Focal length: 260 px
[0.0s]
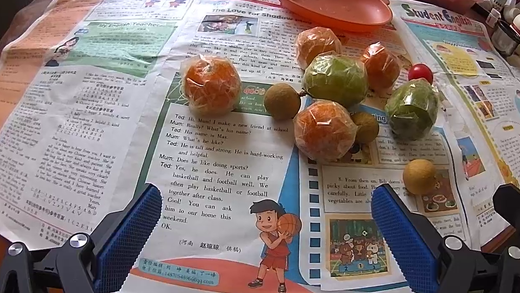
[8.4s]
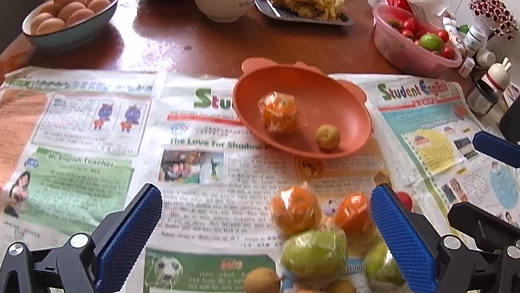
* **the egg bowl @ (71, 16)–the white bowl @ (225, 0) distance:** 25 centimetres
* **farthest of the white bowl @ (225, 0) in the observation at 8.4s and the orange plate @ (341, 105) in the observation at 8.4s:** the white bowl
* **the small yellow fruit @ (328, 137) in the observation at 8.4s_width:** 3 centimetres
